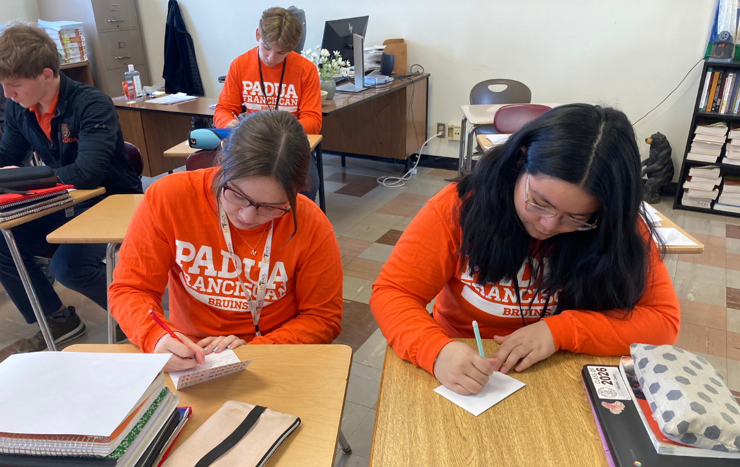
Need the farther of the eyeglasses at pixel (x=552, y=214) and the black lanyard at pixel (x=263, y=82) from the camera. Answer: the black lanyard
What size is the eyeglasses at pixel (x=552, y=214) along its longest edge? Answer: about 0.14 m
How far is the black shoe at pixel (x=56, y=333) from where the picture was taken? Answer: about 2.17 m
